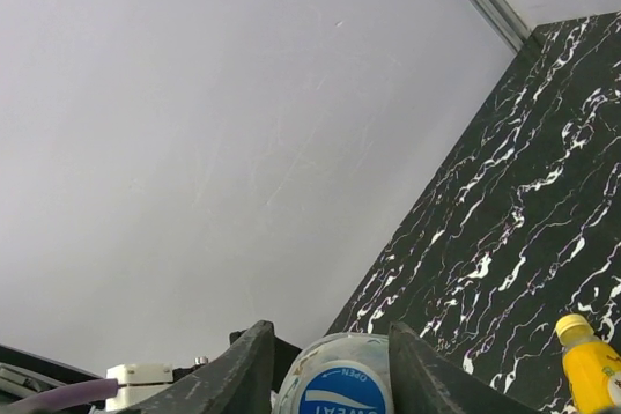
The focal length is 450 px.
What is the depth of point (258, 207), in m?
0.774
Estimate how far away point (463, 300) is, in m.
0.619
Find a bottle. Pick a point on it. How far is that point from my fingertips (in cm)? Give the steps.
Where the fingertips would meet: pixel (333, 334), depth ≈ 14.9 cm
Bottle: pixel (603, 381), depth ≈ 37.4 cm
Ahead = object depth - fingertip depth = 37.4 - 14.9 = 22.5 cm
Right of the fingertips ≈ 22.2 cm
Down from the fingertips ≈ 6.8 cm
Distance = sqrt(ahead^2 + right^2 + down^2) = sqrt(22.5^2 + 22.2^2 + 6.8^2) = 32.3 cm
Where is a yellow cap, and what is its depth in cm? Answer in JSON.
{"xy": [569, 322], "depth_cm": 44.7}
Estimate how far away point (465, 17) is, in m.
0.773
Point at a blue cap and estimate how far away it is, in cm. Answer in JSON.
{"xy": [342, 406], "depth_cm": 12.7}
